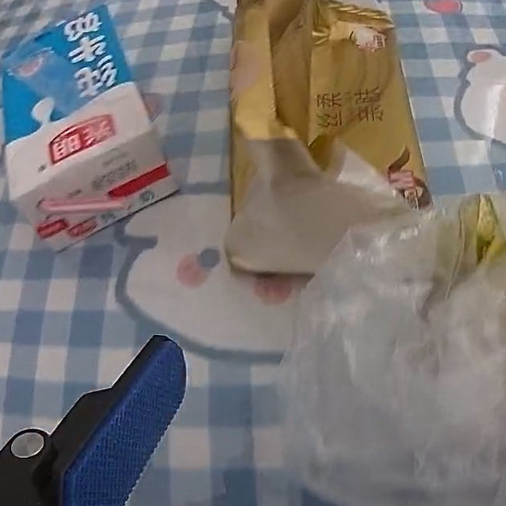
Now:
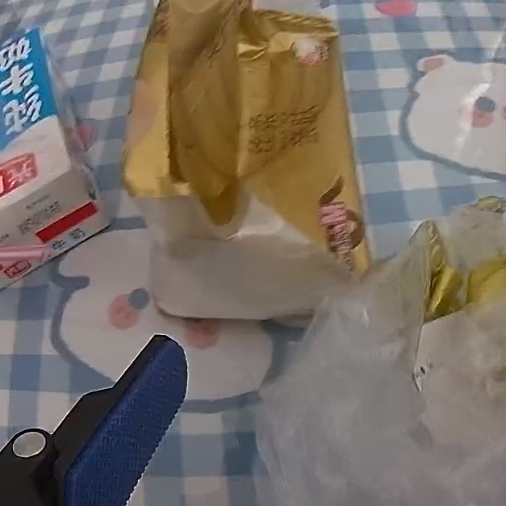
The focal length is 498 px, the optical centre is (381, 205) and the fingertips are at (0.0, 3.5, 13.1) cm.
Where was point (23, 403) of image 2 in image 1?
[83, 359]
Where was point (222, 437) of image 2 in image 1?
[288, 388]
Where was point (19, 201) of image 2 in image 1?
[96, 157]
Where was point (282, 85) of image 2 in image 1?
[345, 68]
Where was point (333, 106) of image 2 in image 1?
[395, 89]
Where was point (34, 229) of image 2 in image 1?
[107, 187]
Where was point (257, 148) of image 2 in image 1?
[325, 122]
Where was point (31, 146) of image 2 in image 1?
[108, 107]
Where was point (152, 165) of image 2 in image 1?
[261, 114]
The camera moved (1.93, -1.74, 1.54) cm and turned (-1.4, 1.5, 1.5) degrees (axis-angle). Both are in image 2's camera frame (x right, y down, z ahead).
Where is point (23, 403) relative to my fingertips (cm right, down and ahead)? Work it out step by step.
Same point in image 1: (83, 359)
Lens distortion: too large to triangulate
Estimated depth ~ 13.9 cm
Right of the camera ~ -13.4 cm
Down from the camera ~ 7.4 cm
Offset = (right, down, depth) - fingertips = (-13.4, 7.4, 13.9) - (0.0, 3.5, 13.1) = (-13.4, 3.9, 0.8) cm
If I closed now, would that point be between the fingertips? no
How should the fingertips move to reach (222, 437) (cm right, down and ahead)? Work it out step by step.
Same point in image 1: (288, 388)
Lens distortion: too large to triangulate
Estimated depth ~ 14.4 cm
Right of the camera ~ -5.2 cm
Down from the camera ~ 7.6 cm
Offset = (right, down, depth) - fingertips = (-5.2, 7.6, 14.4) - (0.0, 3.5, 13.1) = (-5.2, 4.1, 1.3) cm
If I closed now, would that point be between the fingertips? no
